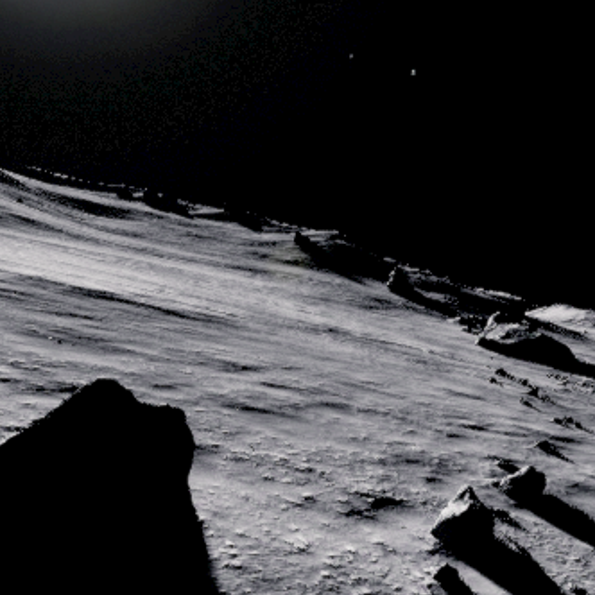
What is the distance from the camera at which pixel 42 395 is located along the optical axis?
681cm

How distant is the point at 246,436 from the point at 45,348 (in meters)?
4.13

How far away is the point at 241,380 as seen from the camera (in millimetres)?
10000

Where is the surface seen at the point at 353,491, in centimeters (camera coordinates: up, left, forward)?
(-206, -60, 575)

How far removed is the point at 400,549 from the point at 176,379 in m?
5.39

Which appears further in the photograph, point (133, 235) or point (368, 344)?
point (133, 235)

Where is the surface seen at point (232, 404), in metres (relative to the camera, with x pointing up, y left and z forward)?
(-1.60, 0.93, 8.33)

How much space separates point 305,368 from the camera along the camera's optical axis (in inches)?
499

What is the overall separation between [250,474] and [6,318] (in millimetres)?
7256

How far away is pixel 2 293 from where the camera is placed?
13658 millimetres

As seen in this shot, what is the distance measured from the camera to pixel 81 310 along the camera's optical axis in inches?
536

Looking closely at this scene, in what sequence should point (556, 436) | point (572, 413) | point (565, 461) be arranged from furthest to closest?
point (572, 413), point (556, 436), point (565, 461)

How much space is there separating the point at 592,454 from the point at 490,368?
12004 mm

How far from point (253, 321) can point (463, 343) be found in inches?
808

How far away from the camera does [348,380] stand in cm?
1231

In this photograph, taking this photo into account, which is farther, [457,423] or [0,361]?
[457,423]

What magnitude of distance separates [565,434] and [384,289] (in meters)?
58.6

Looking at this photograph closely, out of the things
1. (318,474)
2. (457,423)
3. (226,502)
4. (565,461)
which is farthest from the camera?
(457,423)

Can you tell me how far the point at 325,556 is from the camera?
13.7 ft

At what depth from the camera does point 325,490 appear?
5627 millimetres

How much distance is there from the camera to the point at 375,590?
3.80 m

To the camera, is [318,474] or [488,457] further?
[488,457]

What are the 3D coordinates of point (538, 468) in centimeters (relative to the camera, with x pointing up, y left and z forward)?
(-268, -376, 834)
